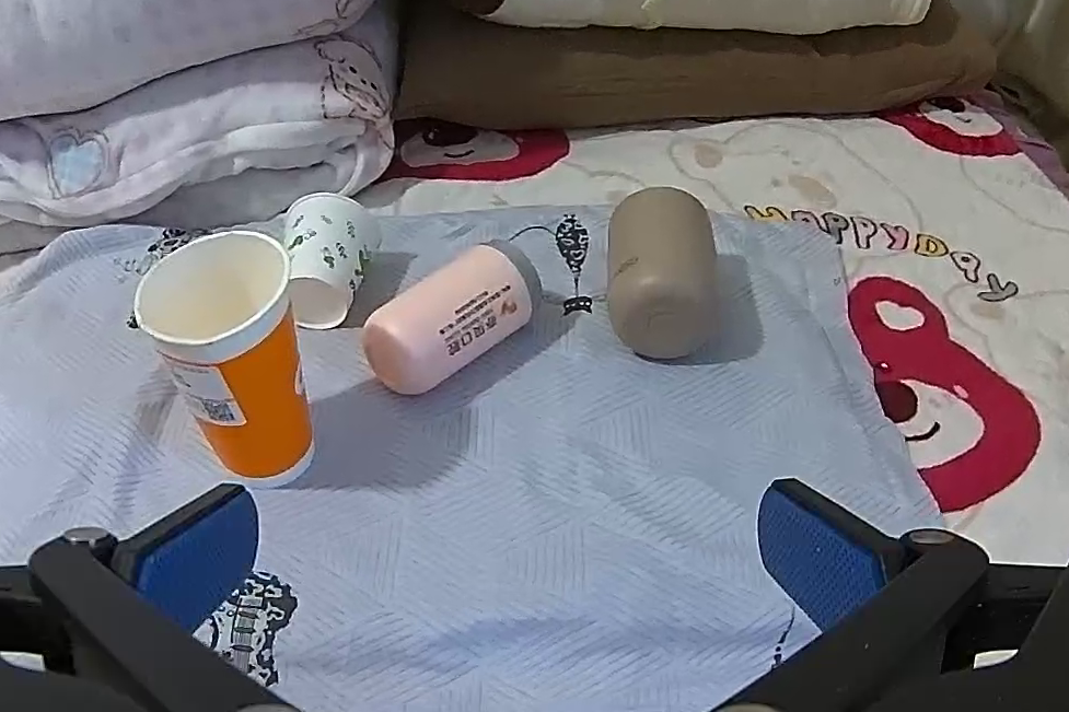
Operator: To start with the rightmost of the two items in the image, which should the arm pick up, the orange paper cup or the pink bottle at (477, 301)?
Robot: The pink bottle
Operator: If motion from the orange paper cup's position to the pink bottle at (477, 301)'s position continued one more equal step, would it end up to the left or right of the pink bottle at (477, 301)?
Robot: Right
